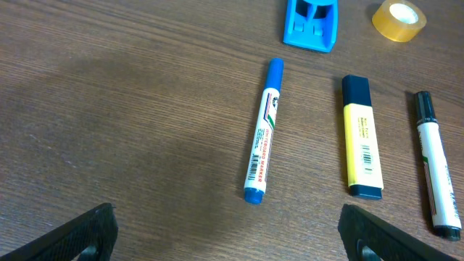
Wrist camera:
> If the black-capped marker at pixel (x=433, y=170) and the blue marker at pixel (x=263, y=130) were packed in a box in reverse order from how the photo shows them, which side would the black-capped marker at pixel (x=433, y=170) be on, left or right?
Left
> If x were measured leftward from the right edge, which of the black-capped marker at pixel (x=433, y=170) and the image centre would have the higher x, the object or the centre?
The centre
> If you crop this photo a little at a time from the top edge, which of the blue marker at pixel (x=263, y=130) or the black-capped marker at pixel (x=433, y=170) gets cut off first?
The blue marker
